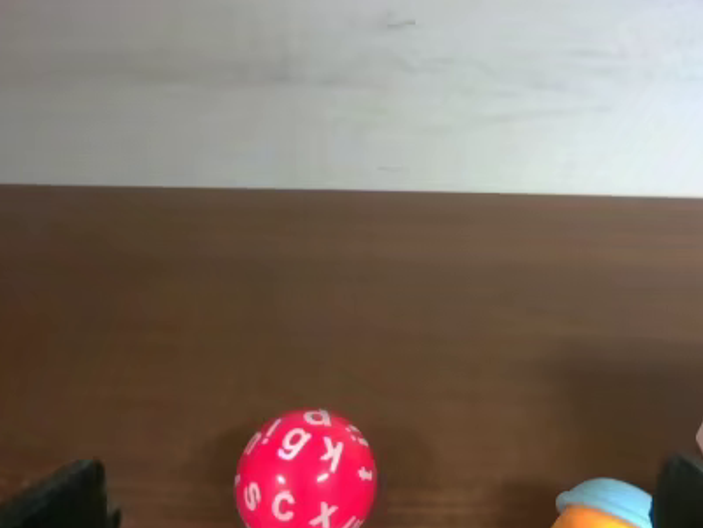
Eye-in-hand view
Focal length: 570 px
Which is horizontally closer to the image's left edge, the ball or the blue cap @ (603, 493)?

the ball

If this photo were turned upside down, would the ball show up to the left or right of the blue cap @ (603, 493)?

right

